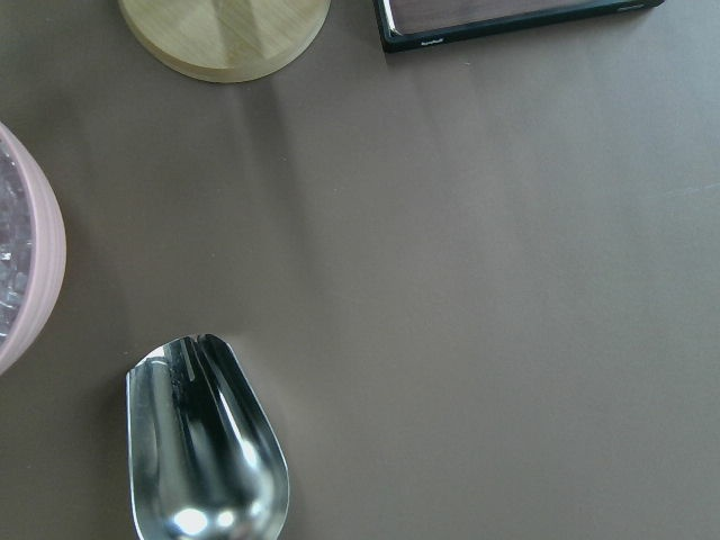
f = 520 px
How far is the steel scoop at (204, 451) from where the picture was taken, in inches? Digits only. 13.0
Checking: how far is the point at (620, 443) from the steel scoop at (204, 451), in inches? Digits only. 11.3
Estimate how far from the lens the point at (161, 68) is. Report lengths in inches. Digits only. 14.4
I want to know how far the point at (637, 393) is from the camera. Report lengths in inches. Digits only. 14.6
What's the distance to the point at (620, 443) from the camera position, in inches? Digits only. 14.5
